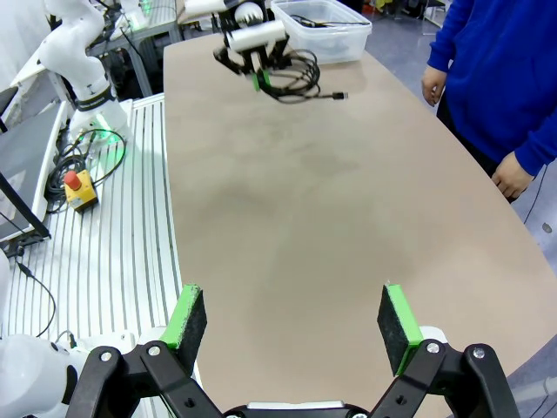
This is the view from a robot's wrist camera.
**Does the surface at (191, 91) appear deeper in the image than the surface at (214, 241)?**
Yes

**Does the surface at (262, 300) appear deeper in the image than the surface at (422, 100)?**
No

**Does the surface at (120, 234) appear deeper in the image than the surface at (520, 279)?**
Yes

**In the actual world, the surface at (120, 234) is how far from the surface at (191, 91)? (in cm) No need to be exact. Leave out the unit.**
40

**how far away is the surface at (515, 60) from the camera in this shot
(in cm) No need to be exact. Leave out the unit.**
48

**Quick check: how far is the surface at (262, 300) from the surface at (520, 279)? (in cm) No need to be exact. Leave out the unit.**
42

